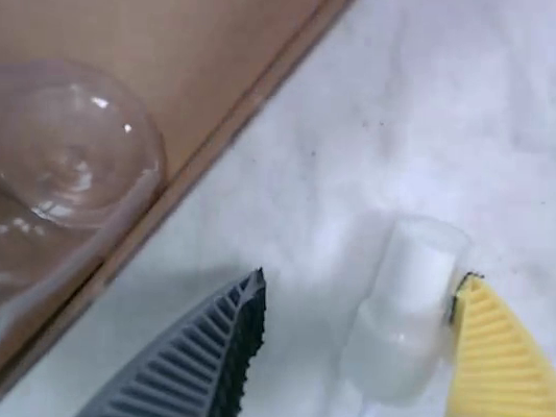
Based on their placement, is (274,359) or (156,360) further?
(274,359)

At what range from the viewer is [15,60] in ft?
0.382

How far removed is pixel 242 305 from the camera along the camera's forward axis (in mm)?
111

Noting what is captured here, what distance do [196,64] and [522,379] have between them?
0.097 metres

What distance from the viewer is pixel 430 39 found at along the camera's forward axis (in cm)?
10.8

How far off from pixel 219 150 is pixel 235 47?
0.084 ft

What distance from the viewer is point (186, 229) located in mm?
134

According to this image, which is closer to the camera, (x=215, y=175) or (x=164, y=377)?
(x=164, y=377)

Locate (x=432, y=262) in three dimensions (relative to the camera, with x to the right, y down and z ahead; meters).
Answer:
(0.039, 0.014, 0.118)

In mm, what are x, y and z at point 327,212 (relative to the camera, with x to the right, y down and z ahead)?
(13, 1, 127)

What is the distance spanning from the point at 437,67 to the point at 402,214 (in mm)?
37

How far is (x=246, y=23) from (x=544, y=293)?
4.14 inches

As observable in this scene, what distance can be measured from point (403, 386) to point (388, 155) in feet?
0.211

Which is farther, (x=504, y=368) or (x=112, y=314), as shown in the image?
(x=112, y=314)

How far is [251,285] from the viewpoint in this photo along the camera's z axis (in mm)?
119

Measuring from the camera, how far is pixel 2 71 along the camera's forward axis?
118mm

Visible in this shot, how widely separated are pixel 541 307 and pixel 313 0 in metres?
0.101

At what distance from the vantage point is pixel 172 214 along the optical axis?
13.3 centimetres

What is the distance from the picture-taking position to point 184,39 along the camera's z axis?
4.40 inches

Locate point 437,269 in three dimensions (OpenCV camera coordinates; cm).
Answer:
(4.1, 1.6, 11.9)

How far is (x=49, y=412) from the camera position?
0.538 ft
